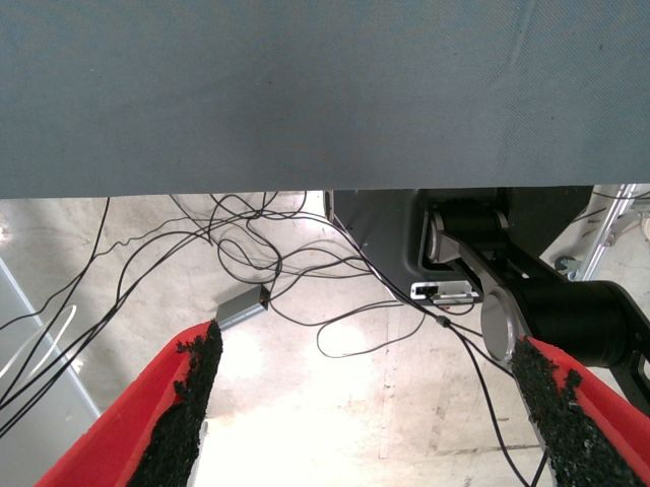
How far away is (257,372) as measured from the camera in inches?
70.13

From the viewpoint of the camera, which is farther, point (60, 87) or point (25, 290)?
point (25, 290)

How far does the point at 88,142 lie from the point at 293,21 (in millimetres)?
133

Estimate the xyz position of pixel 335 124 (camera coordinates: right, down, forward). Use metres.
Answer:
(0.002, -0.069, 0.222)

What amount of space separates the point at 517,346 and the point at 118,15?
220 millimetres

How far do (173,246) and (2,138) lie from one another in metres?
1.18

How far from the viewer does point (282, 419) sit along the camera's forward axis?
200.8 centimetres

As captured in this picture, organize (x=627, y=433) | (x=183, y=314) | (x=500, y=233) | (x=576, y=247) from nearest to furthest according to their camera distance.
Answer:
(x=627, y=433) → (x=500, y=233) → (x=576, y=247) → (x=183, y=314)

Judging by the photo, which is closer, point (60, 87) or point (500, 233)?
point (60, 87)

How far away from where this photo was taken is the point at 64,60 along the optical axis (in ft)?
0.65

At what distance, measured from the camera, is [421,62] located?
20.5 centimetres

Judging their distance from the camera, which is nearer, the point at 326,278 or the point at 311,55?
the point at 311,55

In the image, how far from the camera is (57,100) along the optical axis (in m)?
0.21

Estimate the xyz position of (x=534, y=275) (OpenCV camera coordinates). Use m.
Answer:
(0.361, 0.050, 0.698)

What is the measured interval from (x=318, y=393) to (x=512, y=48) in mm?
1870

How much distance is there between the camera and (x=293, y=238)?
134.3cm

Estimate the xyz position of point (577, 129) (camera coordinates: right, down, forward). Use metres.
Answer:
(0.144, -0.069, 0.229)

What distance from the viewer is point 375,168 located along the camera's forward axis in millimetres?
238

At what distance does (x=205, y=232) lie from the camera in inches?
51.75

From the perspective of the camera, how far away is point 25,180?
23.3 centimetres

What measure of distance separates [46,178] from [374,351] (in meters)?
1.60

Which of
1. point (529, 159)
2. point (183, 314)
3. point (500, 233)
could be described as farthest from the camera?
point (183, 314)

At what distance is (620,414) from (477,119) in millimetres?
189
